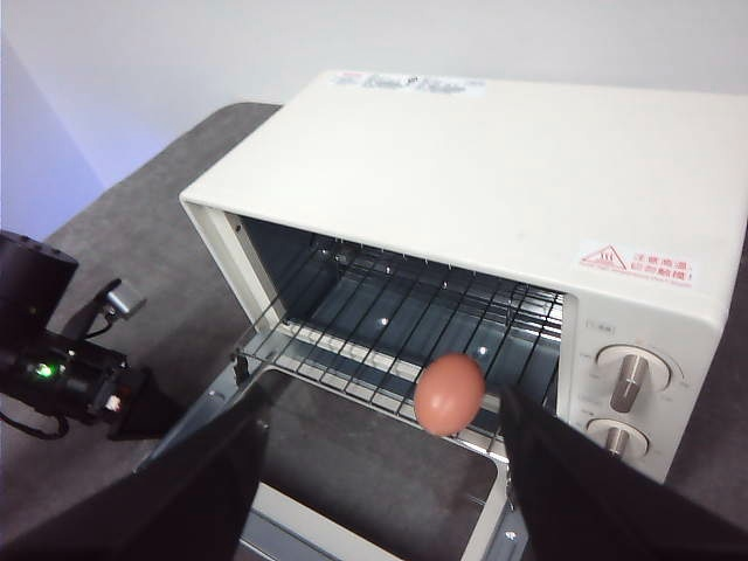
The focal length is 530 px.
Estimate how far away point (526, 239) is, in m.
0.291
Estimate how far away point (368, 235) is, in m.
0.321
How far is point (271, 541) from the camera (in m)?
0.403
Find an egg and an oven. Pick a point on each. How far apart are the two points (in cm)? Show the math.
Egg: at (450, 396), depth ≈ 33.8 cm
Oven: at (503, 164), depth ≈ 34.5 cm
Gap across the image ≈ 15.5 cm
Depth gap = 34.5 - 33.8 = 0.7 cm
Distance = sqrt(gap across the image^2 + depth gap^2) = sqrt(15.5^2 + 0.7^2) = 15.5 cm
